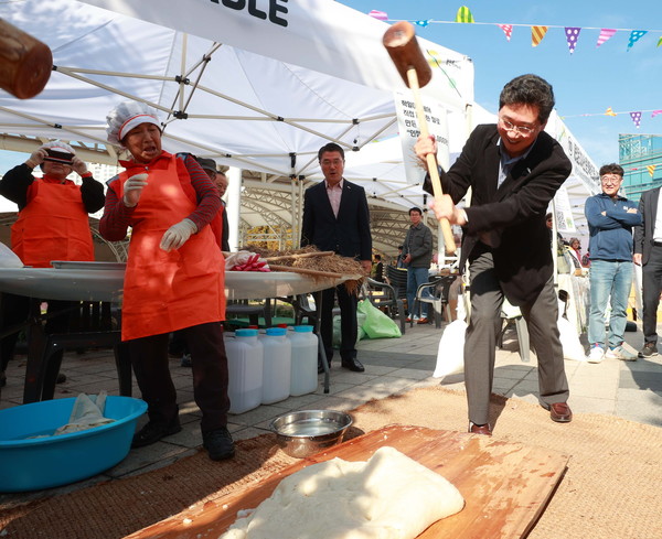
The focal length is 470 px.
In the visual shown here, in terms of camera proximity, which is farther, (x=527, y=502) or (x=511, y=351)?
(x=511, y=351)

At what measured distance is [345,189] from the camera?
4266mm

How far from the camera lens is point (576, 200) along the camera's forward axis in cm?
1628

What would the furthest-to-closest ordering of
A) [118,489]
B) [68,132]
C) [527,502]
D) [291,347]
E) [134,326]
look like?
[68,132], [291,347], [134,326], [118,489], [527,502]

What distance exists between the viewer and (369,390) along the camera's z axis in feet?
11.7

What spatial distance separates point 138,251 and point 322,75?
16.7 feet

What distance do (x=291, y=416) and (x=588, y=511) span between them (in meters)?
1.41

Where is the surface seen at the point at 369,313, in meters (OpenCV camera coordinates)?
(0.53, 0.61, 6.52)

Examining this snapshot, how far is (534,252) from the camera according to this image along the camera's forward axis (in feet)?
8.14

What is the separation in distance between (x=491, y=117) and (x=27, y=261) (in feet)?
22.0

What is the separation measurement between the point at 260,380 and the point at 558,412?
1812 millimetres

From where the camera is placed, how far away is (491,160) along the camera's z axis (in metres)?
2.43

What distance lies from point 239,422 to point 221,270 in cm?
99

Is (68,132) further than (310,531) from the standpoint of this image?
Yes

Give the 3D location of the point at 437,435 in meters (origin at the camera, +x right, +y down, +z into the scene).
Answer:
(0.47, 0.74, 2.07)

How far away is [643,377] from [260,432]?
3385 mm

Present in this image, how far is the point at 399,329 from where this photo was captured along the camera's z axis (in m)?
7.57

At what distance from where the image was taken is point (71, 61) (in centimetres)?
547

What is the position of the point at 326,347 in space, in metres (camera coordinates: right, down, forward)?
(-0.05, 0.72, 4.31)

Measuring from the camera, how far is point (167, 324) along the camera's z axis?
221 cm

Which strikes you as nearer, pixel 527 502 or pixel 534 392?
pixel 527 502

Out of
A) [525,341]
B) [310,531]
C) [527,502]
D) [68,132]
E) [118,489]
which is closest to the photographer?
[310,531]

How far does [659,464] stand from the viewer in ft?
6.84
